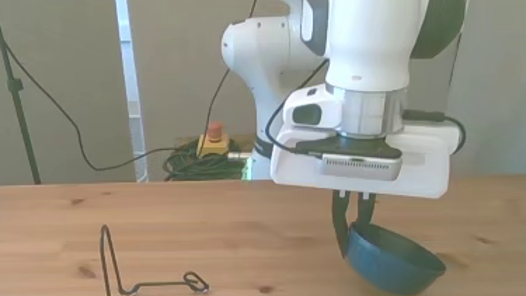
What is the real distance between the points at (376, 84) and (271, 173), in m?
0.159
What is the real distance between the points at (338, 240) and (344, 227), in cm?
1.9
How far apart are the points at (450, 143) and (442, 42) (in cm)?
11.8
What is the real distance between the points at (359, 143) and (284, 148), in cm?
8.5
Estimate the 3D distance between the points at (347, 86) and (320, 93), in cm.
5.0
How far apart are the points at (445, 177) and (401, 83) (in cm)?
11.8
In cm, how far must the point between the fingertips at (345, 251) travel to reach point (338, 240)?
2.6
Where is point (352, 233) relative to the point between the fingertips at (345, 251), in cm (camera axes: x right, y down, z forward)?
0.1, -2.4, -2.7
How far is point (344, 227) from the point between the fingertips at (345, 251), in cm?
4.2
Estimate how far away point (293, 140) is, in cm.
62.5
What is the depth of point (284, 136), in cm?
61.9
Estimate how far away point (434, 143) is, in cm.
58.3
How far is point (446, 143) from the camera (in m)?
0.580
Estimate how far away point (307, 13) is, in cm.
60.1
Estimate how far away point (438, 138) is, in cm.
58.0
